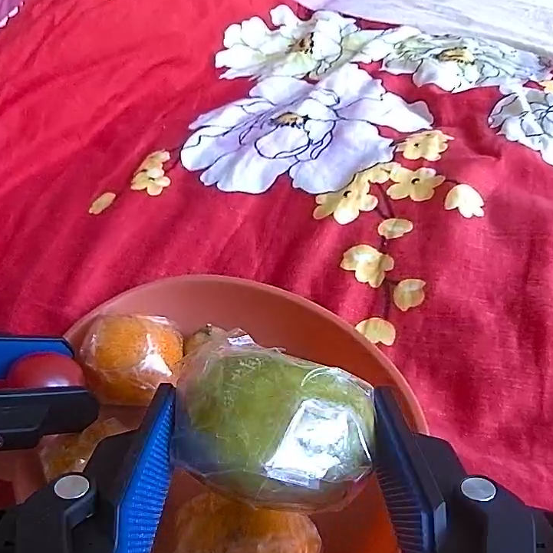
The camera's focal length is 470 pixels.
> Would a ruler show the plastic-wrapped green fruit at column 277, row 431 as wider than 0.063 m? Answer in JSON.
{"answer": false}
